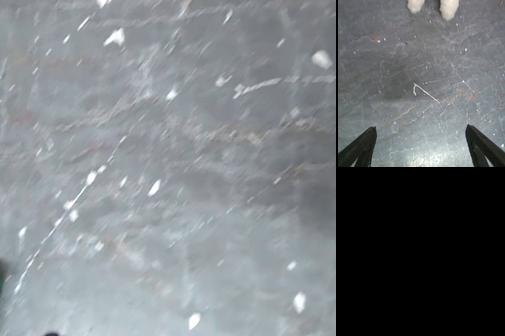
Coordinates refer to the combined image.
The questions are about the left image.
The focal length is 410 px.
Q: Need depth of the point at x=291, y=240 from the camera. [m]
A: Depth: 0.184 m.
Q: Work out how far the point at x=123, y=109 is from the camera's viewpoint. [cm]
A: Around 21.8 cm.
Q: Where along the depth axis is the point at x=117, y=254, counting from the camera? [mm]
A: The point at x=117, y=254 sits about 216 mm away.
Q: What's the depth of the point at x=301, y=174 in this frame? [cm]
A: The point at x=301, y=174 sits about 18.3 cm away.
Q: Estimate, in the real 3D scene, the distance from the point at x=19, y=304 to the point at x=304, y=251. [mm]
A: Just about 150 mm.
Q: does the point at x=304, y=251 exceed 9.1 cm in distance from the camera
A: Yes.
